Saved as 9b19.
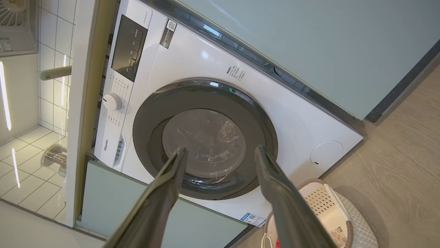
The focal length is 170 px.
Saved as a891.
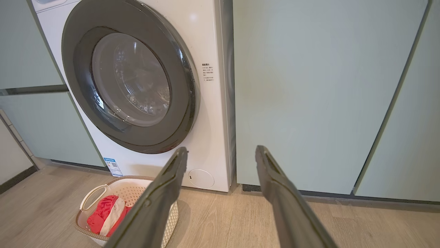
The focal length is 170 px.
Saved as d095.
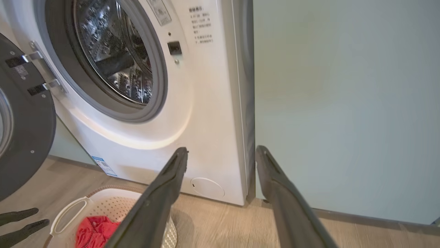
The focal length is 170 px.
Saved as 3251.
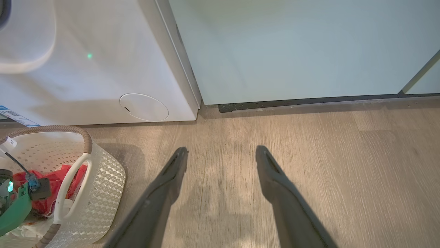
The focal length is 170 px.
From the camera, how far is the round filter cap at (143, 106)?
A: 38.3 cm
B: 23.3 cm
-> A
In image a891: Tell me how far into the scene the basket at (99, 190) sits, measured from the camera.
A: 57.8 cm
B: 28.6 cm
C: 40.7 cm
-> A
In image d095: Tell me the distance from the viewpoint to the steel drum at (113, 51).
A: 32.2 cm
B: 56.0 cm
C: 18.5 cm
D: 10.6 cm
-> B
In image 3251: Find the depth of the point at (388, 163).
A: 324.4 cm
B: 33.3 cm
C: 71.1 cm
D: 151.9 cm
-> B
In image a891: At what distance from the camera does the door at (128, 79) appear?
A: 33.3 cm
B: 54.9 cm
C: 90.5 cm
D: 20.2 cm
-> B
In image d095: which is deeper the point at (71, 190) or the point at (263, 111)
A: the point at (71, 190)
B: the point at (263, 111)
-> A
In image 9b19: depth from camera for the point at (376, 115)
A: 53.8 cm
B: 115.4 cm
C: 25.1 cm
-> A
